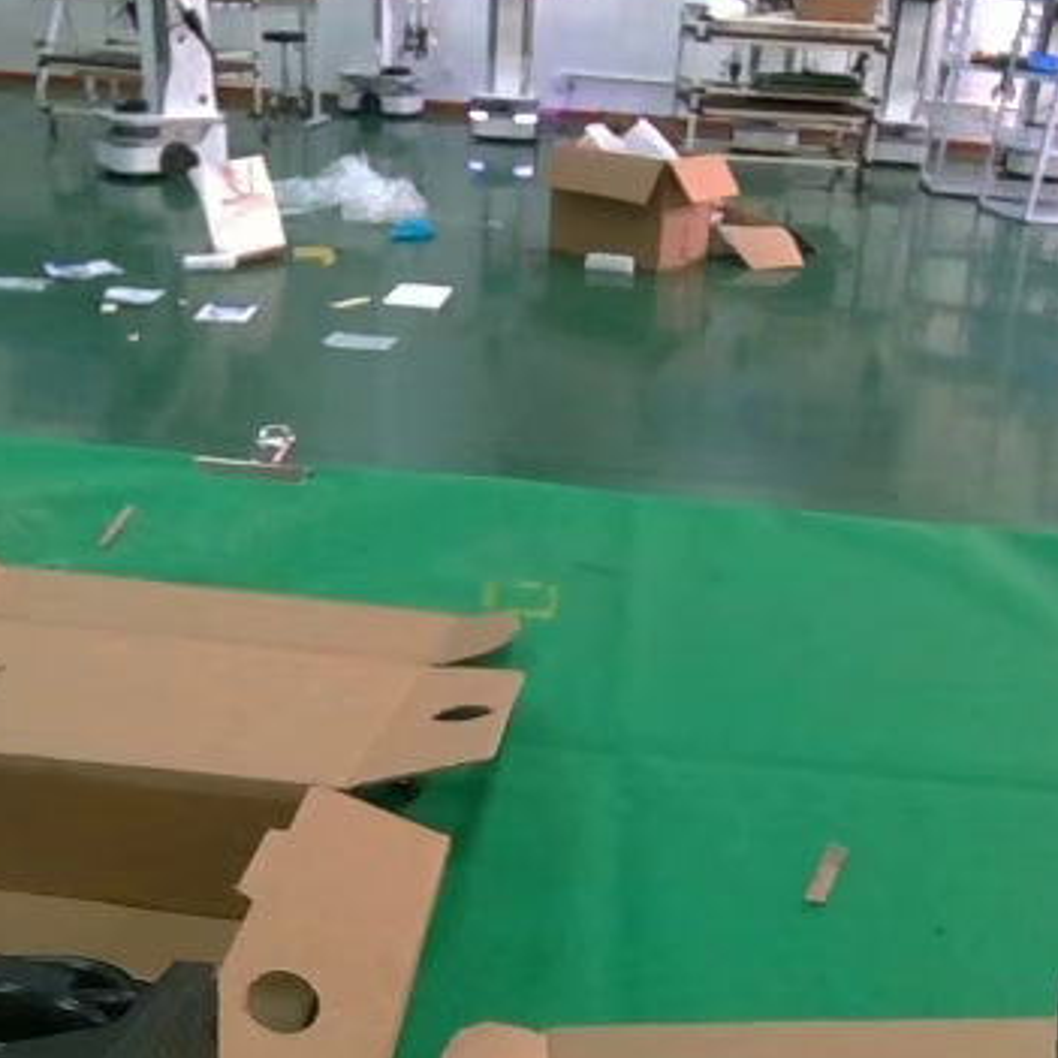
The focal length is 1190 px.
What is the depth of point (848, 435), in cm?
290.6
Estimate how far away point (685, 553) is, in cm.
68.6
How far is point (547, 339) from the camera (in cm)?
337.9
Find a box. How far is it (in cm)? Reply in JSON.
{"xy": [631, 206], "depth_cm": 401.0}
